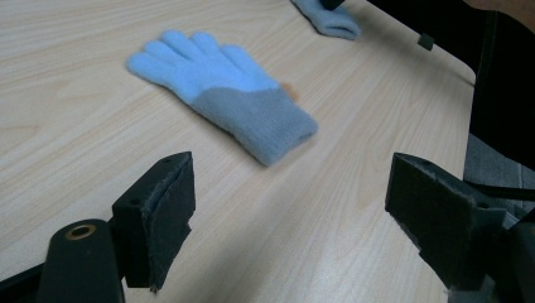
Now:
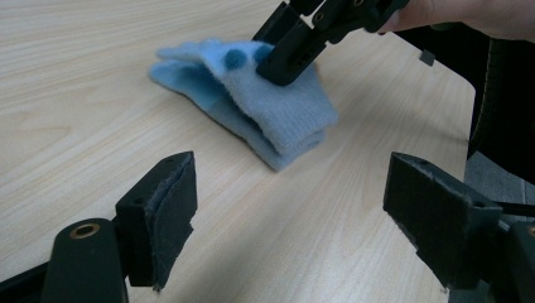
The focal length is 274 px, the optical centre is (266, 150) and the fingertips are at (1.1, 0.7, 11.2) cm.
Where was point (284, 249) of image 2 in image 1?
[276, 250]
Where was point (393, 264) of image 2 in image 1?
[390, 263]
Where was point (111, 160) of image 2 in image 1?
[86, 161]
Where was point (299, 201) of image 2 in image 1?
[291, 199]
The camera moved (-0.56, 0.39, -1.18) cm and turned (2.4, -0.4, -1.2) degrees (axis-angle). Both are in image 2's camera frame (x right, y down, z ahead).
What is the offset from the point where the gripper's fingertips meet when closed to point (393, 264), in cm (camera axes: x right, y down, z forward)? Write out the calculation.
Same point in image 1: (390, 263)
Lens distortion: small
With the camera's turn undone = (390, 263) rotated by (-2.4, 0.4, 1.2) degrees = (392, 280)
Parallax in y = 280 − 264 = 16 px
Pixels from centre = 280 − 150 = 130 px
Depth = (focal length × move down − pixels from centre × move ahead) ÷ parallax = (274 × 0.39 − 130 × (-1.18)) ÷ 16 = (106.86 − (-153.4)) ÷ 16 = 260.26 ÷ 16 = 16.3 cm
Right of the camera = (x − centre x) × depth ÷ focal length = (393 − 266) × 16.3 ÷ 274 = 7.6 cm
Down from the camera = (y − centre y) × depth ÷ focal length = (264 − 150) × 16.3 ÷ 274 = 6.8 cm
Offset = (right, down, depth) − fingertips = (7.6, 6.8, 16.3) − (1.1, 0.7, 11.2) = (6.5, 6.1, 5.1) cm
Between the fingers? no
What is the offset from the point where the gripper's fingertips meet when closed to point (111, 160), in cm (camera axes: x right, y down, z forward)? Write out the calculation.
Same point in image 1: (86, 161)
Lens distortion: small
With the camera's turn undone = (86, 161) rotated by (-2.4, 0.4, 1.2) degrees = (88, 169)
Parallax in x = 88 − 111 = -23 px
Pixels from centre = 88 − 266 = -178 px
Depth = (focal length × move right − pixels from centre × move ahead) ÷ parallax = (274 × (-0.56) − (-178) × (-1.18)) ÷ (-23) = (-153.44 − 210.04) ÷ (-23) = -363.48 ÷ (-23) = 15.8 cm
Right of the camera = (x − centre x) × depth ÷ focal length = (111 − 266) × 15.8 ÷ 274 = -8.9 cm
Down from the camera = (y − centre y) × depth ÷ focal length = (160 − 150) × 15.8 ÷ 274 = 0.6 cm
Offset = (right, down, depth) − fingertips = (-8.9, 0.6, 15.8) − (1.1, 0.7, 11.2) = (-10.0, -0.1, 4.6) cm
Between the fingers? no
